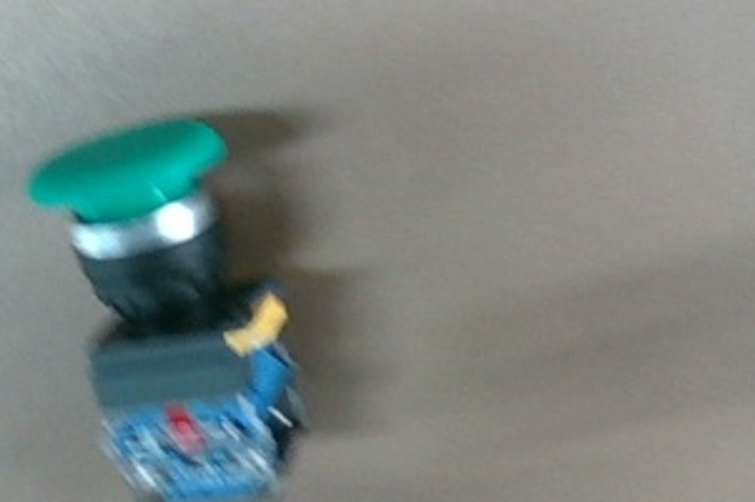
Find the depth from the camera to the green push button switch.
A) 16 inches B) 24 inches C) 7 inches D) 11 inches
C) 7 inches
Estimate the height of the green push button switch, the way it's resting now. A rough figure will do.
1 inch
